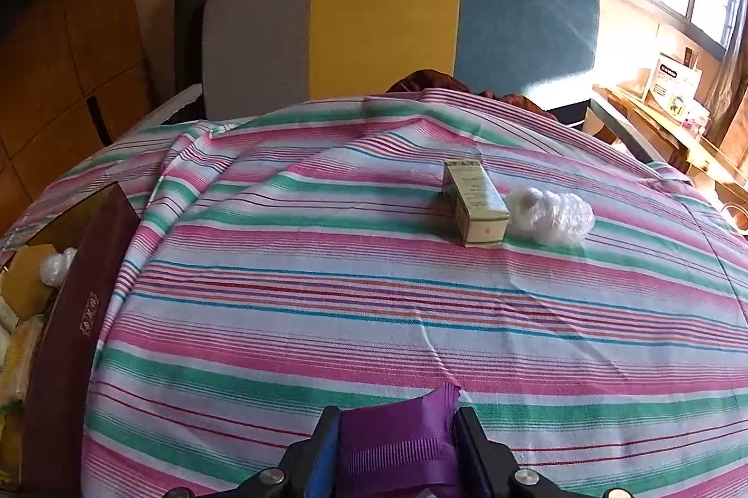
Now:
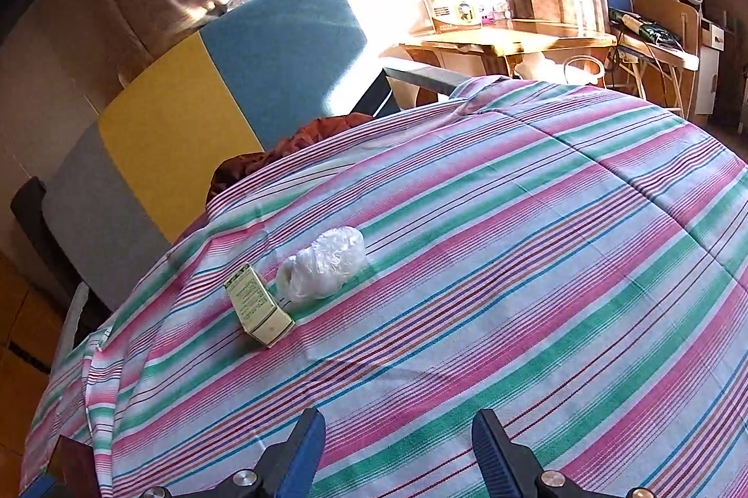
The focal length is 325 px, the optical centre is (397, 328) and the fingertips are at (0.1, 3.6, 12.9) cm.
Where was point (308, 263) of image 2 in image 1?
[555, 207]
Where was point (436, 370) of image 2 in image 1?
[616, 365]
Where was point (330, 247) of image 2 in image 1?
[575, 208]
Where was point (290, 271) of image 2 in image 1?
[533, 200]
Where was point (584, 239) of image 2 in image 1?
[718, 345]
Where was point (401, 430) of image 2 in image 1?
[581, 397]
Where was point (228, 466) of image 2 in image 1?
[359, 332]
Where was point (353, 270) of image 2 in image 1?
[574, 241]
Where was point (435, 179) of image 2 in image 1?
[638, 221]
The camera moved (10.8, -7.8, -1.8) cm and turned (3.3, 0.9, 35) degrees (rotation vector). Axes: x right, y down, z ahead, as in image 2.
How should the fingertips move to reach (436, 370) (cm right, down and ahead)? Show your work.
Same point in image 1: (616, 365)
Lens distortion: too large to triangulate
Depth by eye: about 19.8 cm
Right of the camera = (x - centre x) * depth / focal length = (436 - 397) * 19.8 / 325 = 2.4 cm
Down from the camera = (y - centre y) * depth / focal length = (370 - 328) * 19.8 / 325 = 2.6 cm
From the fingertips = (right, down, depth) - fingertips = (2.4, 2.6, 19.8) - (0.1, 3.6, 12.9) = (2.3, -1.0, 6.9) cm
If I closed now, would that point be between the fingertips? no
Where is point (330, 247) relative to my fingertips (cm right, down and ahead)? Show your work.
Same point in image 1: (575, 208)
Lens distortion: too large to triangulate
Depth by eye: about 23.2 cm
Right of the camera: about -5.0 cm
Down from the camera: about -6.0 cm
From the fingertips = (right, down, depth) - fingertips = (-5.0, -6.0, 23.2) - (0.1, 3.6, 12.9) = (-5.1, -9.6, 10.3) cm
If I closed now, would that point be between the fingertips? no
